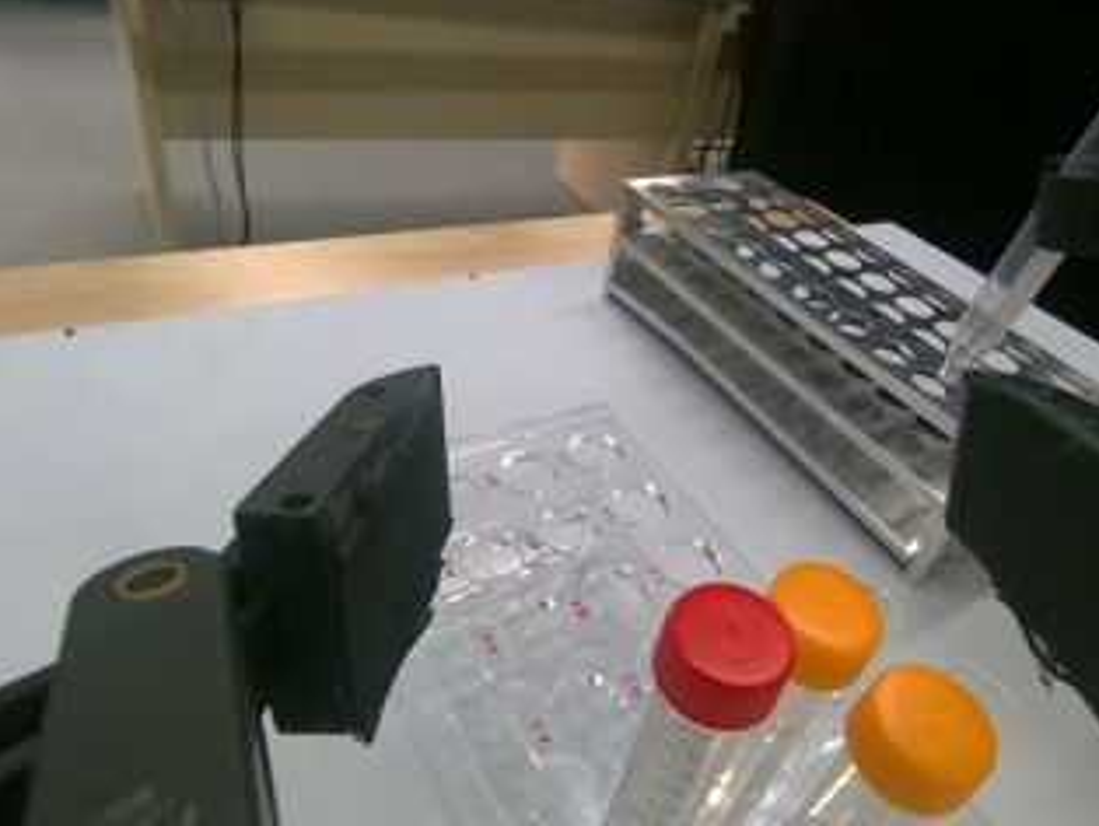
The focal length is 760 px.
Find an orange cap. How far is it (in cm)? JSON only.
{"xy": [827, 603], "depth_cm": 13.2}
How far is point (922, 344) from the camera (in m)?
0.328
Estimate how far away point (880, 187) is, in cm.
141.3
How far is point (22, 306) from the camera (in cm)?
37.9
